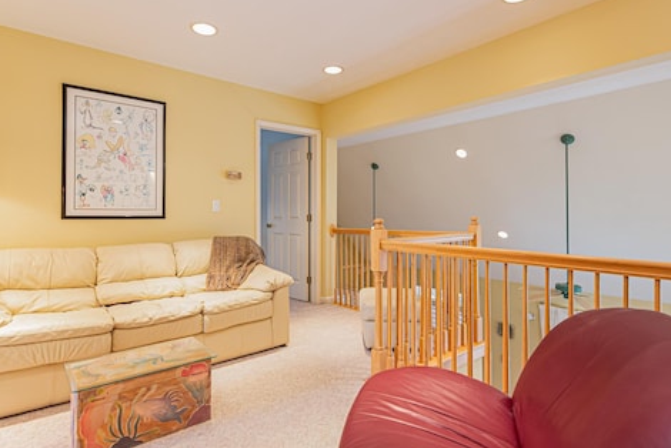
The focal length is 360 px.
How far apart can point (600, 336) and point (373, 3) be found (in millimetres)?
2256

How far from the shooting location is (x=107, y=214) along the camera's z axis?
3033mm

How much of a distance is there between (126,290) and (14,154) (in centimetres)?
131

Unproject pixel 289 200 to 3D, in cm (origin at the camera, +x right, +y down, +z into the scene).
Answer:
(-63, -31, 478)

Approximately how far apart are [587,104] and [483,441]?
335 cm

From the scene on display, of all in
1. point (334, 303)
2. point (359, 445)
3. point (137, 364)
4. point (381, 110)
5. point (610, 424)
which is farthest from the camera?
point (334, 303)

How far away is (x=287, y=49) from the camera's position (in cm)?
305

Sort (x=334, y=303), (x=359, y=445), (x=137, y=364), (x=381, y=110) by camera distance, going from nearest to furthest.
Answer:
1. (x=359, y=445)
2. (x=137, y=364)
3. (x=381, y=110)
4. (x=334, y=303)

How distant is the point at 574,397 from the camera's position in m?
1.03

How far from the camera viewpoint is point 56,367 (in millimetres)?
2036

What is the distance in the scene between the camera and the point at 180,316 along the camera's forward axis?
2465 mm

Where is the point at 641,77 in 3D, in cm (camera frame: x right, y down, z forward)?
(241, -116, 301)

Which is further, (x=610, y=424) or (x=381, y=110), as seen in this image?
(x=381, y=110)

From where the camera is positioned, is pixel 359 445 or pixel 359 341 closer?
pixel 359 445

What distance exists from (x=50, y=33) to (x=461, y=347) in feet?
12.7

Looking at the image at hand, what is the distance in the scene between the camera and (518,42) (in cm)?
278

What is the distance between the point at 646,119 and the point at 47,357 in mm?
4644

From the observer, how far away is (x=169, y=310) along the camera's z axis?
96.1 inches

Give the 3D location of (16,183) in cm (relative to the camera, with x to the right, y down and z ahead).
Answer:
(-240, -30, 262)

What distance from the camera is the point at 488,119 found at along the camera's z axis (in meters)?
4.03

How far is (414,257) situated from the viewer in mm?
2137

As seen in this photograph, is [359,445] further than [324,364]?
No

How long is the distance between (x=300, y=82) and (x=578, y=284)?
158 inches
